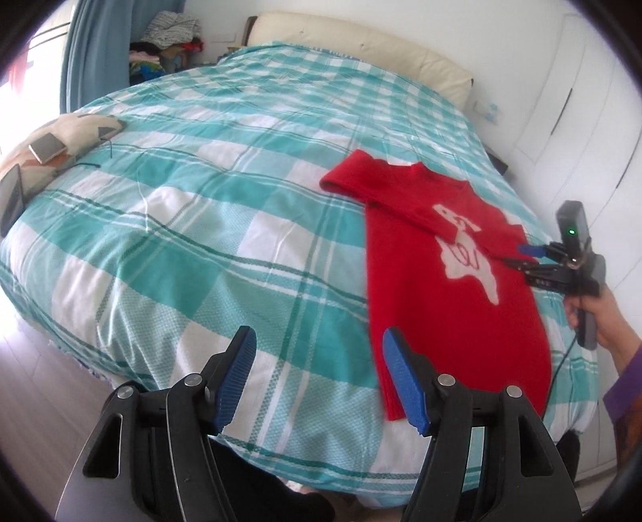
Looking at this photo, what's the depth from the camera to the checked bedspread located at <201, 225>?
25.4 cm
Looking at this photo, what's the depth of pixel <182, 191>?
28.4 cm
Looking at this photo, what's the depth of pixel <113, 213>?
22.7 cm
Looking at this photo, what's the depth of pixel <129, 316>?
15.1 cm
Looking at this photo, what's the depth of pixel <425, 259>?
29.4 cm
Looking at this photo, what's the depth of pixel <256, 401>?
15.3 cm
